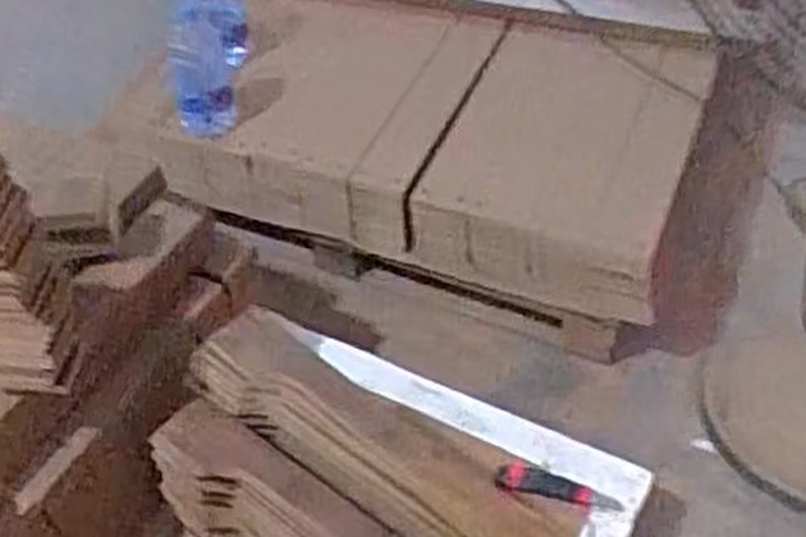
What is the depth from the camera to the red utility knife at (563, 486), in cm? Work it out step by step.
Opposite edges: (494, 478), (621, 505)
Physical span parallel to the image plane ≈ 19.1 cm
Span in the image = √((621 - 494)² + (505 - 478)²) = 130 px
Focal length ≈ 990 px
Distance = focal length × physical span / span in the image = 990 × 19.1 / 130 = 145.5 cm
